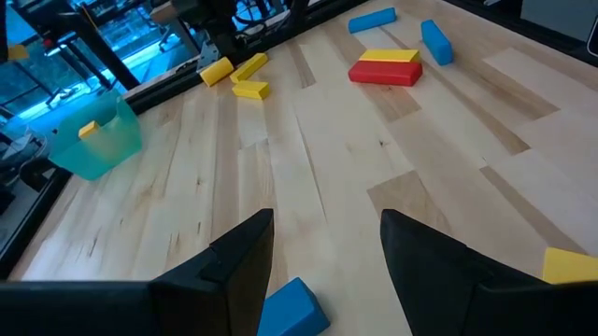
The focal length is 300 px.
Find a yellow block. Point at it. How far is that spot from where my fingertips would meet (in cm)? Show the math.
Where the fingertips would meet: pixel (329, 223), depth ≈ 11.0 cm
Yellow block: pixel (256, 62), depth ≈ 55.8 cm
Forward = object depth - fingertip depth = 55.8 - 11.0 = 44.8 cm
Right of the fingertips ≈ -9.3 cm
Down from the fingertips ≈ -22.0 cm
Distance = √(forward² + right² + down²) = √(44.8² + (-9.3)² + (-22.0)²) = 50.8 cm
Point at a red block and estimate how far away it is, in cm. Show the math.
Location: (380, 73)
Opposite edges: (348, 71), (420, 74)
Size in pixels = √((420 - 348)² + (74 - 71)²) = 72 px
True size ≈ 9.2 cm
Depth = focal length × true size / size in pixels = 300 × 9.2 / 72 = 38.3 cm
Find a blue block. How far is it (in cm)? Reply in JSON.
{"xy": [436, 42], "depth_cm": 35.0}
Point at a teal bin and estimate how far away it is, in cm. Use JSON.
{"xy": [88, 157], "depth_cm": 49.6}
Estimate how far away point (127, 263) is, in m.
0.337
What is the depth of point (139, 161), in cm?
50.0
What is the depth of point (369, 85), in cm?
38.8
